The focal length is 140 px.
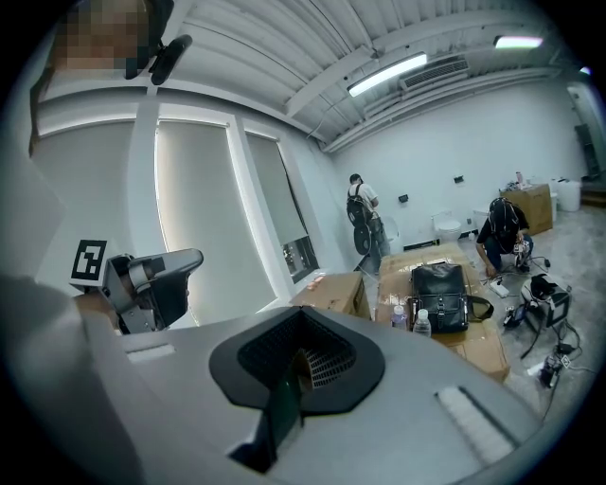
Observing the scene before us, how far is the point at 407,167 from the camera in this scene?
207.5 cm

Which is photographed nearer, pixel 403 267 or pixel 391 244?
pixel 403 267

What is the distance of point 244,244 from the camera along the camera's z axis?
4.209ft

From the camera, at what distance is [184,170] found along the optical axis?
95.0 cm

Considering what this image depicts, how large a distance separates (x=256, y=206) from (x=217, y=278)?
0.707 metres

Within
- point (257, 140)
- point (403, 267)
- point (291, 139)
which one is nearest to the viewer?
point (403, 267)

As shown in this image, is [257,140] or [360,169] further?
[360,169]

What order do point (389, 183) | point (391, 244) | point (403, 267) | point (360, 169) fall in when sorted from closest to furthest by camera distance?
point (403, 267) < point (391, 244) < point (389, 183) < point (360, 169)

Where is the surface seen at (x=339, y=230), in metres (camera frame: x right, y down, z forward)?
(0.583, -0.121, 2.287)

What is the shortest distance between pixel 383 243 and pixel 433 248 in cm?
118.2

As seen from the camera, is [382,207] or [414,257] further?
[382,207]

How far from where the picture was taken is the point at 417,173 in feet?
6.588

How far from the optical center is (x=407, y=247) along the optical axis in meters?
2.357

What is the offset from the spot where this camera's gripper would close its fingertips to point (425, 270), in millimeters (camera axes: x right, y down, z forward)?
(564, 95, 424)

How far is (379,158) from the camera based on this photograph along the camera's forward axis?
2.338m

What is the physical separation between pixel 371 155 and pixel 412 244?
1.882m

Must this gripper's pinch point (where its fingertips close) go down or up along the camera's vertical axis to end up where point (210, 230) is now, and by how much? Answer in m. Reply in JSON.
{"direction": "up", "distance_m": 0.115}

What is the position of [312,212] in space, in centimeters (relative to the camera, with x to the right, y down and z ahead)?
(12.4, -34.0, 188.7)

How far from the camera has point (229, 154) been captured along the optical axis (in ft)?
4.300

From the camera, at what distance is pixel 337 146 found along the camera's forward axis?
2.492 meters

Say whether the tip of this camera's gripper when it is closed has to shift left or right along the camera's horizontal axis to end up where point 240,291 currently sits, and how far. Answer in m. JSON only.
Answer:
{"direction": "left", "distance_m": 0.542}

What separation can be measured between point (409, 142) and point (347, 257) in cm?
235.8

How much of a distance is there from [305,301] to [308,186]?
1503mm

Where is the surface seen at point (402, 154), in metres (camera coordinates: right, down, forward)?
(1.787, -1.500, 2.061)

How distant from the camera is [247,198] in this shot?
1322 millimetres

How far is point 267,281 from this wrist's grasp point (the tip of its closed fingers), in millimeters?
1372

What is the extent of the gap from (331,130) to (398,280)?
9.784ft
